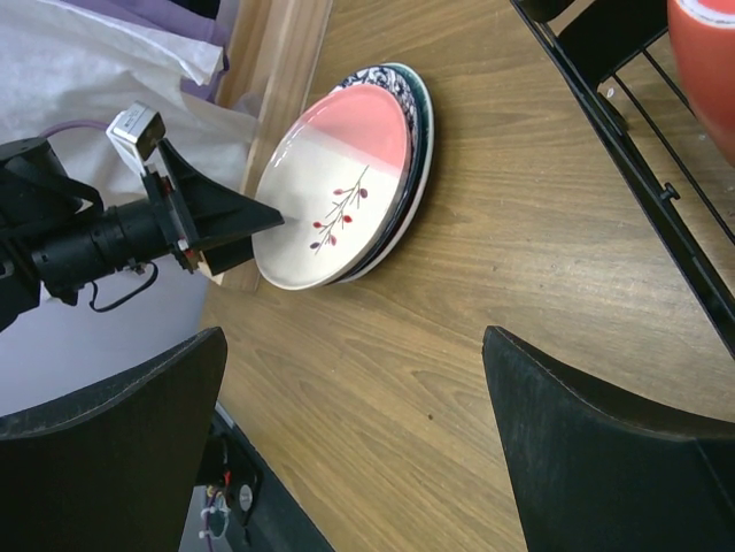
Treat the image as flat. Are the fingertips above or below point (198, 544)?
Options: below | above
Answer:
above
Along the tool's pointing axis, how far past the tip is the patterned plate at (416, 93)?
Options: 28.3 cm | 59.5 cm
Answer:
28.3 cm
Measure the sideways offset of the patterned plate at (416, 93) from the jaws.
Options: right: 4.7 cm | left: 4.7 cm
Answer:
right: 4.7 cm
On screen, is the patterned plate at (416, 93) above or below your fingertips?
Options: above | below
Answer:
above
